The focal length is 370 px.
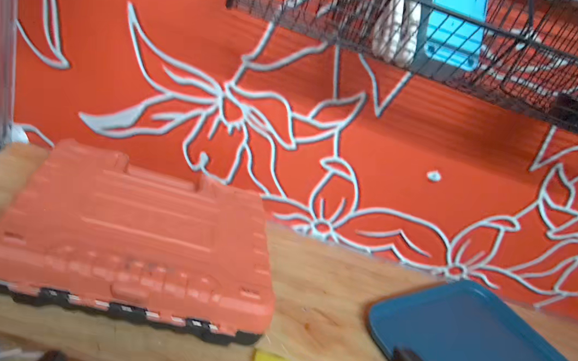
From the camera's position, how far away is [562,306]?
71.6 centimetres

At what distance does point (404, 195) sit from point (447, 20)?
0.309 m

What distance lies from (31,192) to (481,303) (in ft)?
2.010

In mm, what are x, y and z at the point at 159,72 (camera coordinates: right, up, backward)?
(-170, 133, -454)

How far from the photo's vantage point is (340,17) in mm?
445

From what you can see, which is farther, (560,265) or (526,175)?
(560,265)

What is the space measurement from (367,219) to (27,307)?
0.465 metres

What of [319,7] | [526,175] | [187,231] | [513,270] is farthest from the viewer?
[513,270]

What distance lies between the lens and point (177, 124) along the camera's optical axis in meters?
0.492

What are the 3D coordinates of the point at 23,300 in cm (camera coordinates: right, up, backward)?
(-23.2, -9.9, -29.2)

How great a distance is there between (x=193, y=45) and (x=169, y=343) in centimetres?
32.1

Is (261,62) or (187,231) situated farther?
(261,62)

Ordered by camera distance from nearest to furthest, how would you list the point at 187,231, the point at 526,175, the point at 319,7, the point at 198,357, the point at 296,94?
the point at 198,357 < the point at 187,231 < the point at 319,7 < the point at 296,94 < the point at 526,175

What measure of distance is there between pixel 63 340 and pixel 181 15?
1.147 ft

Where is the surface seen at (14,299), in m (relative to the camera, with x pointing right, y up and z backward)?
(-0.240, -0.098, -0.290)

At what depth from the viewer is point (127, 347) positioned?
1.034ft

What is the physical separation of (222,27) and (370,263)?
37.5 centimetres

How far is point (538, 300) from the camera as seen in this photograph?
2.316 feet

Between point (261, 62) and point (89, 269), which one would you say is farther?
point (261, 62)

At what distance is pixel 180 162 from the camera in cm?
51.9

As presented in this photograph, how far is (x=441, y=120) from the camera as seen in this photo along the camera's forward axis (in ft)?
1.770

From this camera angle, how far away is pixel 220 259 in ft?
1.213

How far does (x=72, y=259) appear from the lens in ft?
0.954
